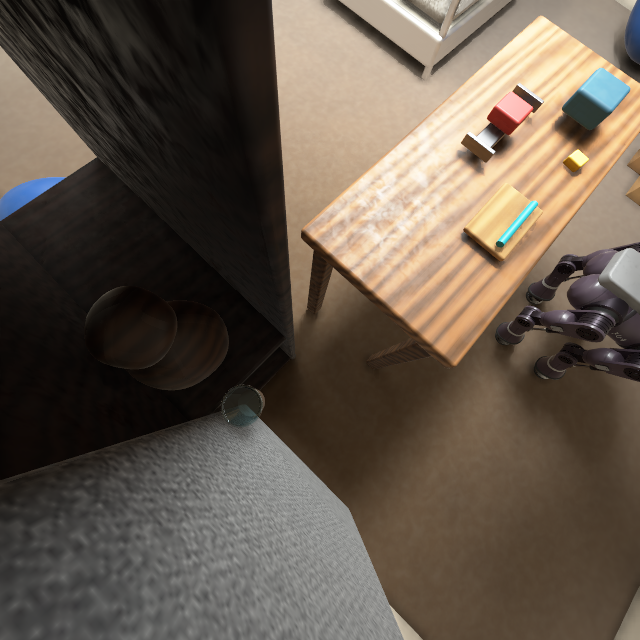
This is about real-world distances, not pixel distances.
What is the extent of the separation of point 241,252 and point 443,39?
2315 millimetres

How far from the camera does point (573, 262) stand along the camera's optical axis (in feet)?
4.44

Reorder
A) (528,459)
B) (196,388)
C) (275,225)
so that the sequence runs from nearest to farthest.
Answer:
(275,225) → (196,388) → (528,459)

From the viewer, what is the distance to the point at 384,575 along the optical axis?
127.3cm

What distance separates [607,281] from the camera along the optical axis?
104.6 cm

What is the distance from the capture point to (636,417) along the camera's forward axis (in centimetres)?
153.7

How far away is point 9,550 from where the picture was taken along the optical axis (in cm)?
16.0

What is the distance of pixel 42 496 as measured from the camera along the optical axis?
0.650 ft

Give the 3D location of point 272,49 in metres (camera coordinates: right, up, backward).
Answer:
(-0.022, 0.126, -0.131)

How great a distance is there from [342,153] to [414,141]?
1068 mm

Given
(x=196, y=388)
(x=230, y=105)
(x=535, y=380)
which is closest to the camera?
(x=230, y=105)

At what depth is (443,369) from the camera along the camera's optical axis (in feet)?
4.97

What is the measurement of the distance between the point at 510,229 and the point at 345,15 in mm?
2428

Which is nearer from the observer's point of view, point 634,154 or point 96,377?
point 96,377

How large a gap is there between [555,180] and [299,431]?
4.560 ft

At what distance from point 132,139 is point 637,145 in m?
3.17

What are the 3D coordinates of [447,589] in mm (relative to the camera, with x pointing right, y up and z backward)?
(581, -1229, -1279)

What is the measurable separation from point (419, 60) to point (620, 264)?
1821 millimetres

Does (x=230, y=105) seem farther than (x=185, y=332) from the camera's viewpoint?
No

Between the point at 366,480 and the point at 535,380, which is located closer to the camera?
the point at 366,480

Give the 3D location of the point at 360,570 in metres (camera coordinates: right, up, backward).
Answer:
(0.084, -0.521, -0.583)

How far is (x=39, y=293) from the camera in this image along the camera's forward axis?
0.68 meters

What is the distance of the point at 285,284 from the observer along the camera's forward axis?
40.8 cm
